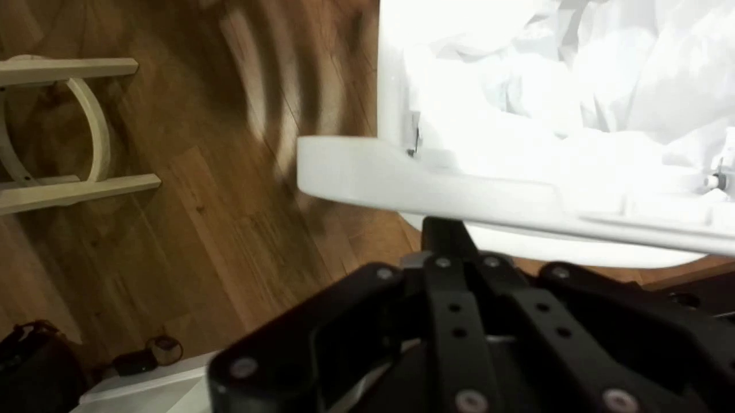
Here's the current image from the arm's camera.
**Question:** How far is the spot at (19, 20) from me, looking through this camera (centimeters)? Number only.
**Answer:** 123.3

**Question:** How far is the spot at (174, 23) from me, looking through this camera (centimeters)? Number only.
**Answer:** 108.8

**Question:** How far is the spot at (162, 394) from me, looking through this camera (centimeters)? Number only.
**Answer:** 121.8

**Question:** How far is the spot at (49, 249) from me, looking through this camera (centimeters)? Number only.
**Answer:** 145.0

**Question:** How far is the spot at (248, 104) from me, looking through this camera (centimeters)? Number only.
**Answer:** 108.7

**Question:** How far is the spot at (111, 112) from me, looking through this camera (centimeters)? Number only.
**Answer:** 122.0

